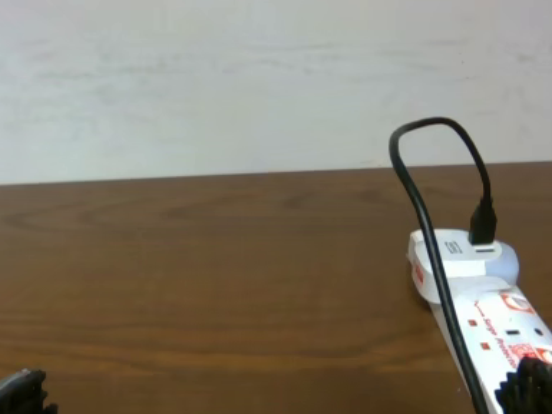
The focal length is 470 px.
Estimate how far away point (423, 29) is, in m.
0.528
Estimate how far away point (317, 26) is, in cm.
53.1
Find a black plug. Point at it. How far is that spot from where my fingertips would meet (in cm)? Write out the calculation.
Where the fingertips would meet: pixel (262, 410), depth ≈ 9.5 cm
Black plug: pixel (483, 228), depth ≈ 33.0 cm
Ahead = object depth - fingertip depth = 33.0 - 9.5 = 23.5 cm
Right of the fingertips ≈ 15.7 cm
Down from the fingertips ≈ -4.3 cm
Distance = sqrt(ahead^2 + right^2 + down^2) = sqrt(23.5^2 + 15.7^2 + (-4.3)^2) = 28.6 cm
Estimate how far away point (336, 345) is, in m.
0.337
